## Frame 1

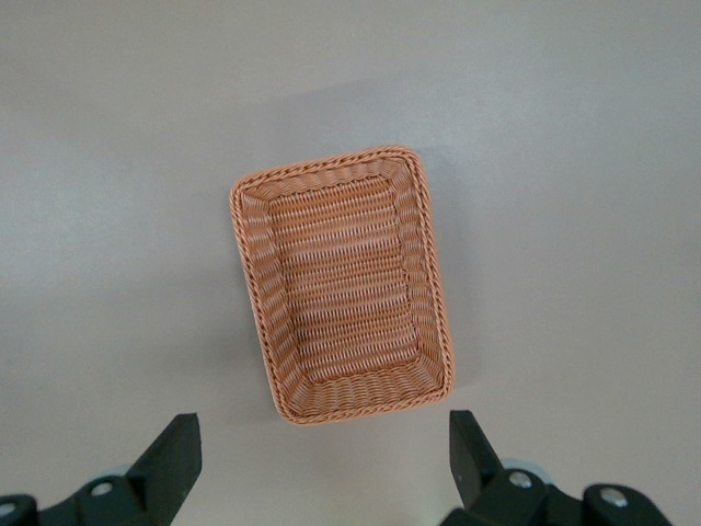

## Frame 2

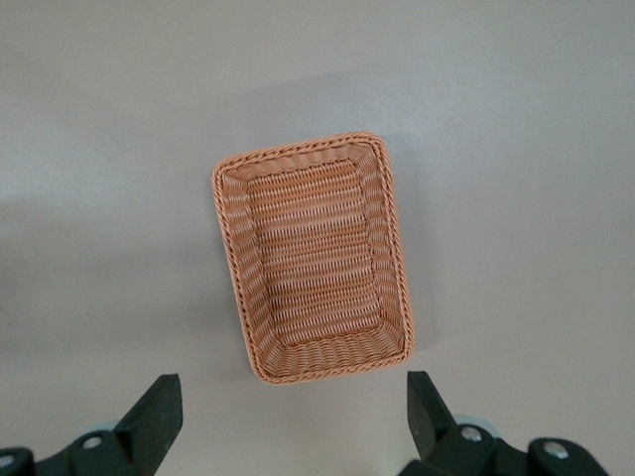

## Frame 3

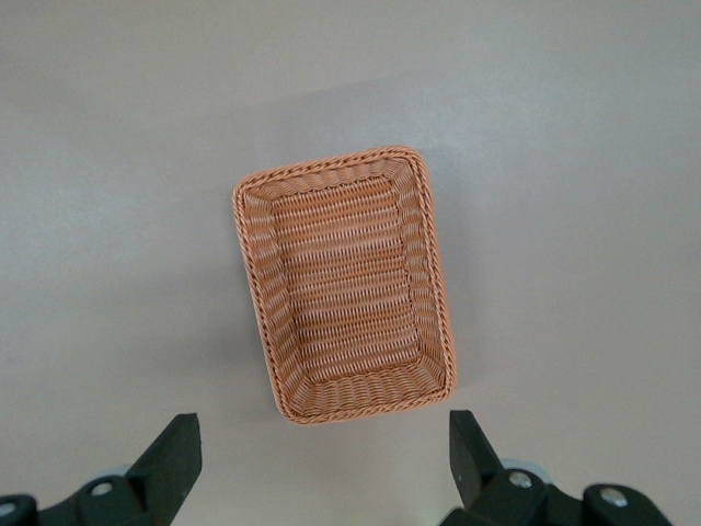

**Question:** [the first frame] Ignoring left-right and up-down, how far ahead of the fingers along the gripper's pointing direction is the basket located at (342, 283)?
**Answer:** Something like 0.437m.

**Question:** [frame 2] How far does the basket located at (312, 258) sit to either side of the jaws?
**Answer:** Best guess: 0.003m to the right.

